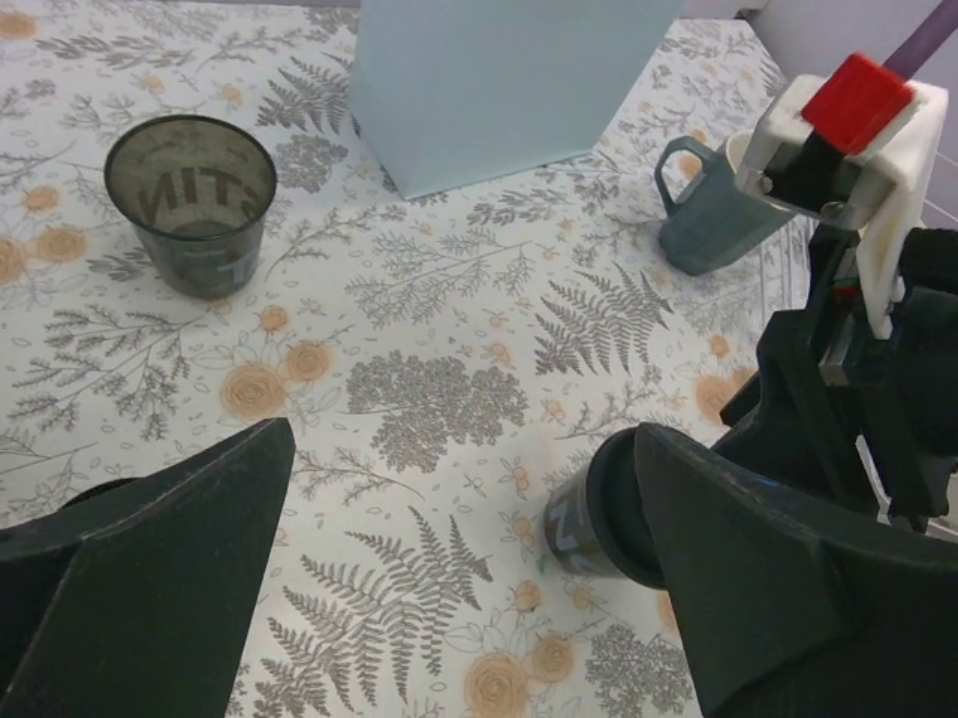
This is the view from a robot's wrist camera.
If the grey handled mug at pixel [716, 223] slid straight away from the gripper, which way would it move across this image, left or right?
Right.
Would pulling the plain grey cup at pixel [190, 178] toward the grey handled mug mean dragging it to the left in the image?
No.
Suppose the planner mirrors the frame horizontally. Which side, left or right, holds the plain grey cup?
Right.
